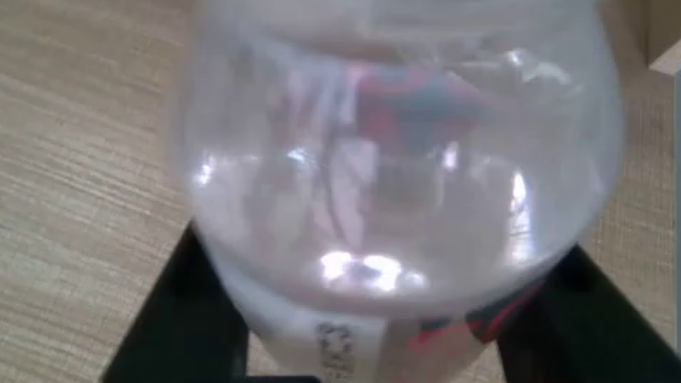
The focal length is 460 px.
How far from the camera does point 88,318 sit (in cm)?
19.1

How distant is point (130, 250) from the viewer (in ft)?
0.671

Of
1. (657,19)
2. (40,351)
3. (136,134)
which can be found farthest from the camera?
(657,19)

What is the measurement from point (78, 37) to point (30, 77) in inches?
1.36

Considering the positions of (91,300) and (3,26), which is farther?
(3,26)

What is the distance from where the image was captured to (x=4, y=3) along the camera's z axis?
0.842ft

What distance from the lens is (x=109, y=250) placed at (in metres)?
0.204

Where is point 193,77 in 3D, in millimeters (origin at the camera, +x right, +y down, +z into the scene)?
(-79, -62, 244)

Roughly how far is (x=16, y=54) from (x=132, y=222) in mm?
126

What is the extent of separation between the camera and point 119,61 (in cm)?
24.7

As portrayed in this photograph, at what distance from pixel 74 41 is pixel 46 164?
79 millimetres

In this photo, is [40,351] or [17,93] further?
[17,93]

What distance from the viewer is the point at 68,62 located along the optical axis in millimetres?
243

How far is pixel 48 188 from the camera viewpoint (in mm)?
213

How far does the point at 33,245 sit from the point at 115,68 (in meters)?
0.103

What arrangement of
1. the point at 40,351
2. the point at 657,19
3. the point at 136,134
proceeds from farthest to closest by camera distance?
the point at 657,19
the point at 136,134
the point at 40,351

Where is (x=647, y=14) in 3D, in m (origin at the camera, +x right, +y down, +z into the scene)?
(0.194, -0.112, 0.297)

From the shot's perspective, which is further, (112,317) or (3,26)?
(3,26)

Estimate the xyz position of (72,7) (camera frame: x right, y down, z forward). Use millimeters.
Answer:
(-157, -108, 260)

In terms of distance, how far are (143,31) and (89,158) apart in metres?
0.084

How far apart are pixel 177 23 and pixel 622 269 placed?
0.267m

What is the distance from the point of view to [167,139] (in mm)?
229

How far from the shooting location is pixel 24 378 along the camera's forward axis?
179 millimetres
